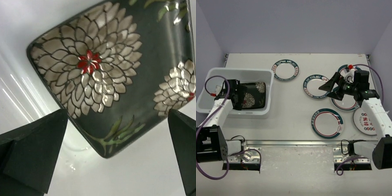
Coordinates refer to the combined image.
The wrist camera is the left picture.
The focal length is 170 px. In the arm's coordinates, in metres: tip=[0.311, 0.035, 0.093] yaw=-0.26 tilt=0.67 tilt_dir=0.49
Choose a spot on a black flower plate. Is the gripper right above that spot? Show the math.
Black flower plate: at (109, 70)
Spot straight below the gripper: (89, 85)
Gap right in the picture ~ 0.028 m
Gap up in the picture ~ 0.015 m
Picture right, in the arm's axes = (cos(yaw), sin(yaw)) = (cos(-0.26), sin(-0.26)) = (0.966, -0.257)
Picture up, in the arm's axes = (-sin(yaw), cos(yaw)) = (0.257, 0.966)
Move = gap right * picture right + gap up * picture up = 0.028 * (0.966, -0.257) + 0.015 * (0.257, 0.966) = (0.031, 0.007) m
Target = tip + move = (0.311, 0.035) + (0.031, 0.007) = (0.342, 0.042) m
Length of the move = sqrt(0.031**2 + 0.007**2) = 0.032 m
Lined up (within 0.02 m)? 0.032 >= 0.02, so no
